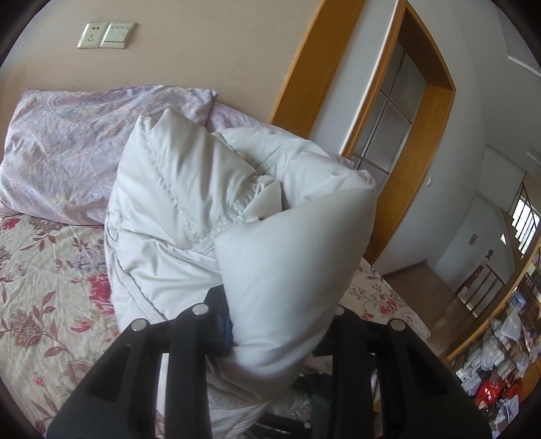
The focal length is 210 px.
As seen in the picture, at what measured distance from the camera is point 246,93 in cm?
53.7

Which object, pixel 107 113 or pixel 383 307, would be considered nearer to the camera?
pixel 107 113

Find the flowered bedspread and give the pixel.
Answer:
(50, 276)

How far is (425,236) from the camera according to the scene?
2.040m

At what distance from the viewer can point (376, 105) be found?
109.0 cm

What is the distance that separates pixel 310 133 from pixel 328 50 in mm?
334

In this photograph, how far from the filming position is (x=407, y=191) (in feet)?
4.503

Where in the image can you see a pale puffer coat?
(209, 209)

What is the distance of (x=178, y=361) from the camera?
49 millimetres

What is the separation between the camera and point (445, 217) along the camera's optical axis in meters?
2.110

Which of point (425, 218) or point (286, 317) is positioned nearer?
point (286, 317)

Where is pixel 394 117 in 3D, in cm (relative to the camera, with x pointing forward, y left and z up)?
(120.4, -93.2, 77.1)

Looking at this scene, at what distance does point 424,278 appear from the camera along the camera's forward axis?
8.522 feet

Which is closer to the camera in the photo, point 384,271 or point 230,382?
point 230,382

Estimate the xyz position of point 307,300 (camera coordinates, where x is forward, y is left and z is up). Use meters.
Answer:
(0.068, -0.013, -0.028)

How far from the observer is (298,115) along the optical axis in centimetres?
63.5

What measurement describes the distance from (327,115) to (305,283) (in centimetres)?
76.2

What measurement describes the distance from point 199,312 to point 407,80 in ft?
5.993

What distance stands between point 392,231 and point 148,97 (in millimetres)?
1757
